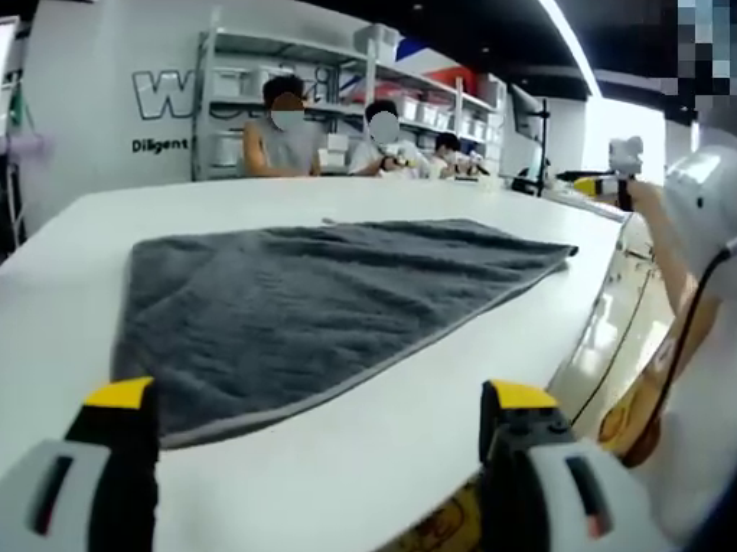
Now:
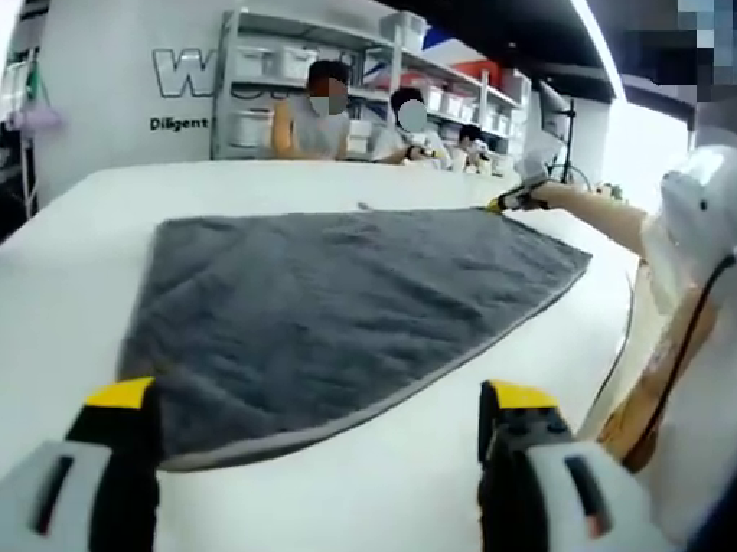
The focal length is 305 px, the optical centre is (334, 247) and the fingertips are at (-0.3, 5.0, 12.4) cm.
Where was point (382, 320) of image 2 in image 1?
[339, 319]
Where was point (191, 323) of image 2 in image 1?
[171, 330]
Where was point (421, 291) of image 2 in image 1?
[377, 293]
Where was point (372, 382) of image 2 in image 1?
[328, 370]
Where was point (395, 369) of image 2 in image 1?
[348, 359]
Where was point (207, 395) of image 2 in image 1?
[189, 386]
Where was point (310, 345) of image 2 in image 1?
[275, 342]
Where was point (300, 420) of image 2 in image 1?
[268, 402]
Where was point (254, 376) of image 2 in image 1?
[227, 370]
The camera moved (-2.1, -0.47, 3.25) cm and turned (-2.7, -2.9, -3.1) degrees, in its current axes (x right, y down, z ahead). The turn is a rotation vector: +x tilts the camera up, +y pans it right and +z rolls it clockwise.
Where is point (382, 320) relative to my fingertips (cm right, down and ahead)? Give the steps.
In image 1: (339, 319)
Lens distortion: too large to triangulate
Estimated depth ≈ 22.4 cm
Right of the camera ≈ 3.7 cm
Down from the camera ≈ 5.5 cm
Offset = (right, down, depth) - fingertips = (3.7, 5.5, 22.4) - (-0.3, 5.0, 12.4) = (4.0, 0.5, 10.0) cm
Between the fingers? no
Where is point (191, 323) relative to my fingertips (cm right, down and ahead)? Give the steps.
In image 1: (171, 330)
Lens distortion: too large to triangulate
Estimated depth ≈ 18.9 cm
Right of the camera ≈ -9.8 cm
Down from the camera ≈ 5.2 cm
Offset = (right, down, depth) - fingertips = (-9.8, 5.2, 18.9) - (-0.3, 5.0, 12.4) = (-9.5, 0.2, 6.5) cm
Between the fingers? no
